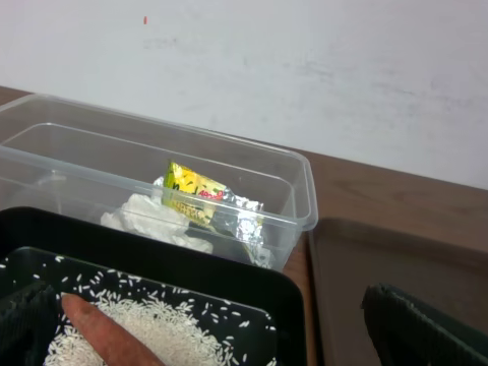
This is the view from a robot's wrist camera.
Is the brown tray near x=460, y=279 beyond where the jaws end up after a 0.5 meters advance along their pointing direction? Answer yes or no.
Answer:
No
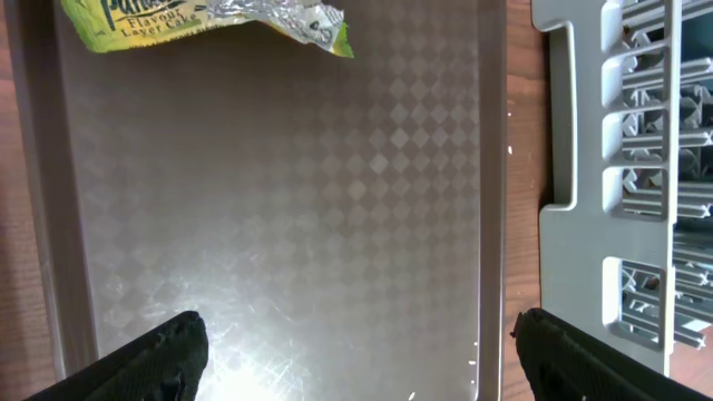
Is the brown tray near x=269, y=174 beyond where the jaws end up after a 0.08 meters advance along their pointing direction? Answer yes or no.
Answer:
Yes
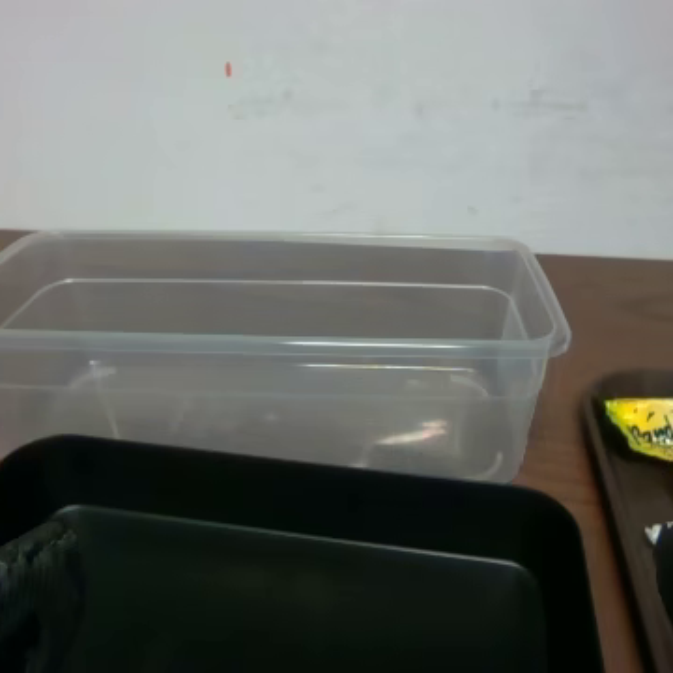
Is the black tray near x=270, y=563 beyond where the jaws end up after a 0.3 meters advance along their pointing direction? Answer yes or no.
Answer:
No
